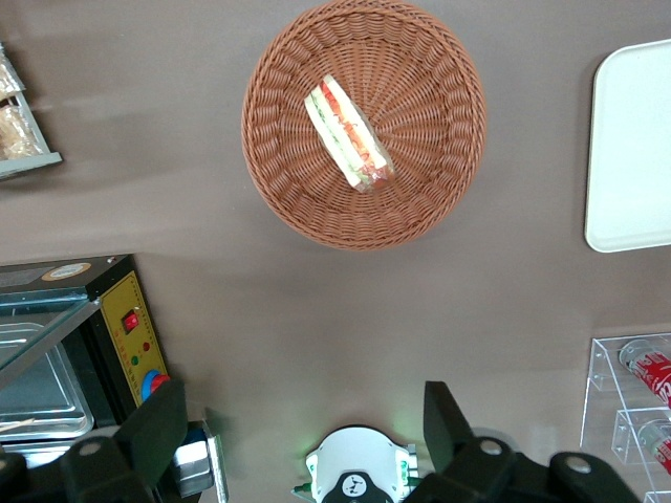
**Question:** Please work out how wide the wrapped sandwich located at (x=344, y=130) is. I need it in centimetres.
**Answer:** 5.3

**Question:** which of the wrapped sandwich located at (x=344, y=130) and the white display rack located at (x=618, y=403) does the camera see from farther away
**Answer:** white display rack

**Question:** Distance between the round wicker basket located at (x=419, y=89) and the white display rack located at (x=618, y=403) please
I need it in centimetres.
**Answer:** 61.5

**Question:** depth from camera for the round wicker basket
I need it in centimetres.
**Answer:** 50.5

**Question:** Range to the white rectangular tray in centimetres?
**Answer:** 56.0

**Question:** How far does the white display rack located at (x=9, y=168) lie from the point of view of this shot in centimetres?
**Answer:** 52.5

